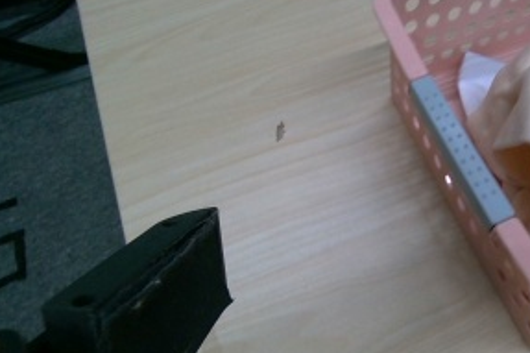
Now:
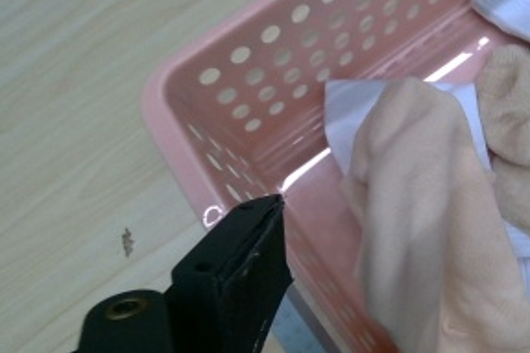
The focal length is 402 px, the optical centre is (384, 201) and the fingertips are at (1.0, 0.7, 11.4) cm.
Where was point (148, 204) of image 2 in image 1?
[303, 109]
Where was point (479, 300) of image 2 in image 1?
out of view
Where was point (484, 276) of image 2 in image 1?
out of view
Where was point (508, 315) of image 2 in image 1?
out of view
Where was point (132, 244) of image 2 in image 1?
[283, 133]
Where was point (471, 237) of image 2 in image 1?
out of view
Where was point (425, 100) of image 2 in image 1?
out of view
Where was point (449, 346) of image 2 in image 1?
out of view
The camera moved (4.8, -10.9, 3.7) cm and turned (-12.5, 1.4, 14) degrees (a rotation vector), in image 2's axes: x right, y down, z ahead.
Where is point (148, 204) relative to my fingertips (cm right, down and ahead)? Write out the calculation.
Match in image 1: (303, 109)
Lens distortion: small
Corrected for the turn = (303, 109) rotated by (12.5, -1.4, -14) degrees = (254, 37)
Disparity in y = 37 - 204 = -167 px
Pixels from centre = 37 - 201 = -164 px
Depth = (focal length * move down - pixels from centre * move ahead) / disparity = (402 * (-10.9) - (-164) * 3.7) / (-167) = (-4381.8 - (-606.8)) / (-167) = -3775 / (-167) = 22.6 cm
Right of the camera = (x - centre x) * depth / focal length = (148 - 384) * 22.6 / 402 = -13.3 cm
Down from the camera = (y - centre y) * depth / focal length = (204 - 201) * 22.6 / 402 = 0.2 cm
Offset = (right, down, depth) - fingertips = (-13.3, 0.2, 22.6) - (1.0, 0.7, 11.4) = (-14.3, -0.5, 11.2) cm
Between the fingers? no
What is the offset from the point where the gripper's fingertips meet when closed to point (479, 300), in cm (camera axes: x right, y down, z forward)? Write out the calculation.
Match in image 1: out of view, so can't triangulate
Estimated depth: about 16.3 cm
Right of the camera = (x - centre x) * depth / focal length = (479 - 384) * 16.3 / 402 = 3.9 cm
Down from the camera = (y - centre y) * depth / focal length = (300 - 201) * 16.3 / 402 = 4.0 cm
Offset = (right, down, depth) - fingertips = (3.9, 4.0, 16.3) - (1.0, 0.7, 11.4) = (2.9, 3.3, 4.9) cm
Between the fingers? no
